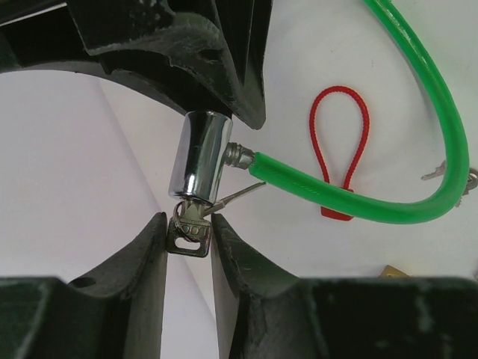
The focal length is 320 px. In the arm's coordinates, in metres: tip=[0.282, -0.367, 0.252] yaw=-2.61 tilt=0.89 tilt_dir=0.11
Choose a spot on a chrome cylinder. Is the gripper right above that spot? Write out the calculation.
Chrome cylinder: at (205, 136)
Going straight down, the gripper lands at: (390, 105)
Offset right in the image ≈ -0.003 m
Offset up in the image ≈ 0.037 m (measured parallel to the ground, though from here the point appears below the landing spot)
Image right, in the arm's axes = (cos(yaw), sin(yaw)) = (cos(-2.61), sin(-2.61)) = (-0.862, -0.507)
Image up, in the arm's axes = (-sin(yaw), cos(yaw)) = (0.507, -0.862)
Move = offset right * image right + offset up * image up = -0.003 * (-0.862, -0.507) + 0.037 * (0.507, -0.862) = (0.021, -0.030) m
Goal = tip + move = (0.282, -0.367) + (0.021, -0.030) = (0.303, -0.397) m
Length of the move = sqrt(0.021^2 + (-0.030)^2) = 0.037 m
Lined up (within 0.02 m)? 0.037 >= 0.02, so no
